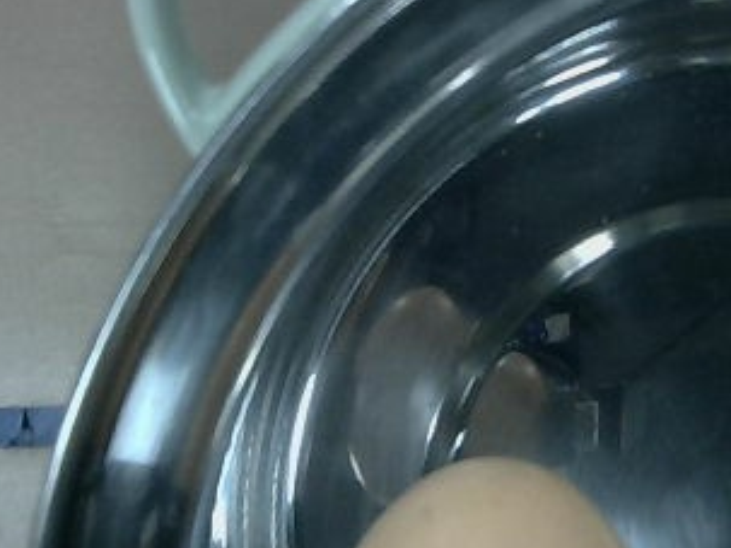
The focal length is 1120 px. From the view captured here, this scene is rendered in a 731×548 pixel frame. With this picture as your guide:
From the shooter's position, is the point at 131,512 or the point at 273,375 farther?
the point at 273,375

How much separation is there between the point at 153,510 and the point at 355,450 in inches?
2.68

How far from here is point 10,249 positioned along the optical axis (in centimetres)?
27.7

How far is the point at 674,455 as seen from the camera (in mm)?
237

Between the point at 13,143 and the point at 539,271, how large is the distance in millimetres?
134

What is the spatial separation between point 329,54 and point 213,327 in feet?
0.128

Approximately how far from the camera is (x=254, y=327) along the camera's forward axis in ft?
0.504

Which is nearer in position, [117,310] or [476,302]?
[117,310]

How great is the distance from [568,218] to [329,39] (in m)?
0.095

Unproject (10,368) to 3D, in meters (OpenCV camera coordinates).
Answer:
(-0.088, 0.023, 0.279)

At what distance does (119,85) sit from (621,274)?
129mm

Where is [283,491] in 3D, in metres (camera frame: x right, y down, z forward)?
(-0.014, 0.038, 0.198)

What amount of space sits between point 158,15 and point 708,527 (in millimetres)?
160

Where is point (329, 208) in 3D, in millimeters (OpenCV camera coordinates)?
(-5, -9, 155)

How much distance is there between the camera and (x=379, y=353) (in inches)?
8.46

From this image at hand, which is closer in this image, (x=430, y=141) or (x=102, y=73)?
(x=430, y=141)

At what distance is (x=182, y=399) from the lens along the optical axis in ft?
0.491

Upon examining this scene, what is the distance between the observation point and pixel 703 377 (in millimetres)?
235

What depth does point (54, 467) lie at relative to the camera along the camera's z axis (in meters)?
0.145

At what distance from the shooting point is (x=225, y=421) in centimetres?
15.7

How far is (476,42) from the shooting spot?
0.151m

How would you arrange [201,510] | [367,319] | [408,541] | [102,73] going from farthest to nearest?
[102,73] → [367,319] → [201,510] → [408,541]

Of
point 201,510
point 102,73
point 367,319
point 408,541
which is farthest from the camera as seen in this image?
point 102,73
